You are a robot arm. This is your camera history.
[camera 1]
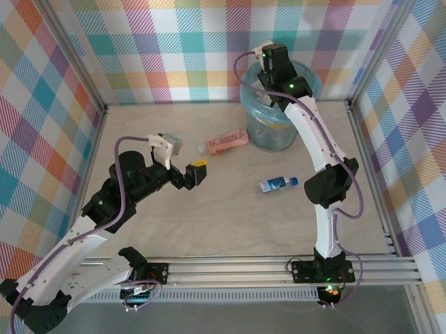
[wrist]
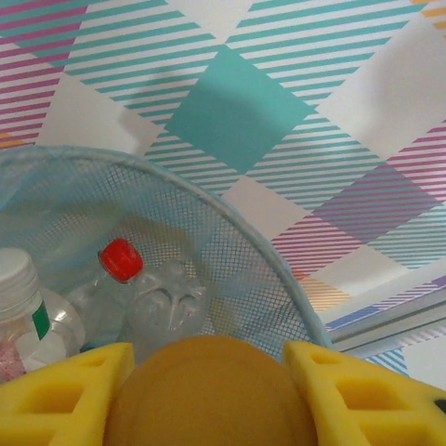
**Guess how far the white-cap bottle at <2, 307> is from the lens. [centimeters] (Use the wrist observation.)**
19 centimeters

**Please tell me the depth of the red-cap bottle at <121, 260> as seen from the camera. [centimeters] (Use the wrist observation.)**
27 centimeters

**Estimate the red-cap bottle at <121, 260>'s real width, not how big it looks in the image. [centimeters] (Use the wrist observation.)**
3 centimeters

